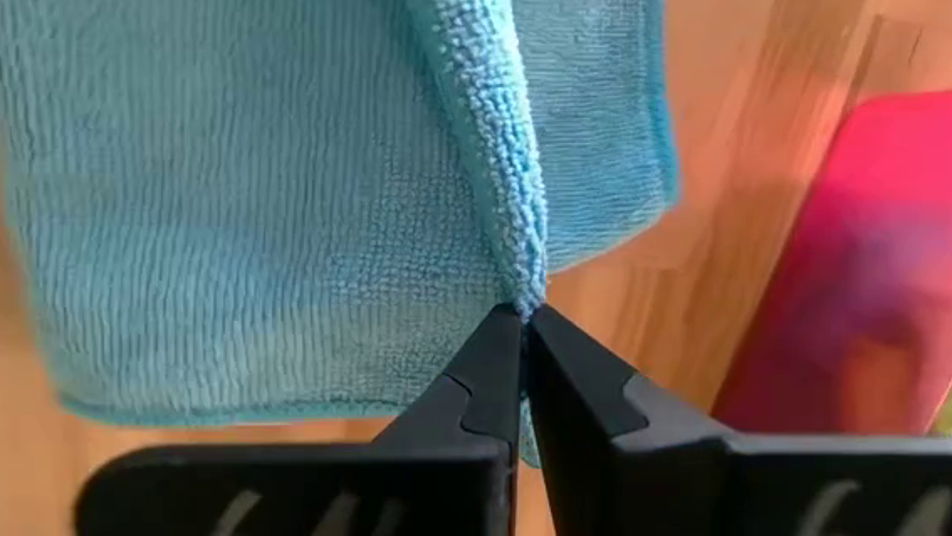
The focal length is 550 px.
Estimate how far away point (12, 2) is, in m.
0.11
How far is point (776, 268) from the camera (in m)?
0.20
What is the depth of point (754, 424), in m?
0.20
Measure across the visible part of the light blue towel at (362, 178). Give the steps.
True size: about 17.2 cm
Endpoints: (2, 178), (675, 178)
Size in pixels = 675 - 2 = 673 px
